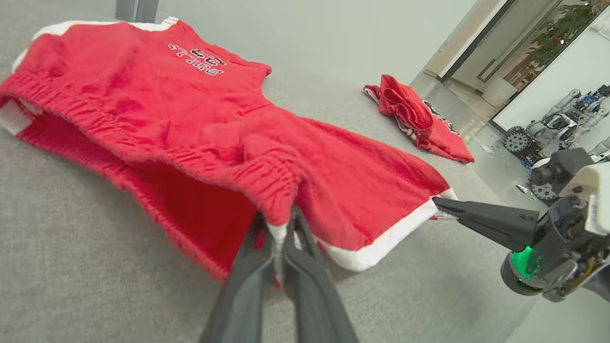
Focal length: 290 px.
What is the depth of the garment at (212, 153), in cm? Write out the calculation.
Actual size ≈ 27.9 cm
Edge pixels: (32, 42), (381, 258)
Size in pixels = √((381 − 32)² + (258 − 42)²) = 410 px
Depth = focal length × actual size / size in pixels = 290 × 27.9 / 410 = 19.7 cm
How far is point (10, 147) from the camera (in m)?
0.158
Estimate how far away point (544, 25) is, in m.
3.995
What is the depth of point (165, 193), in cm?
16.6
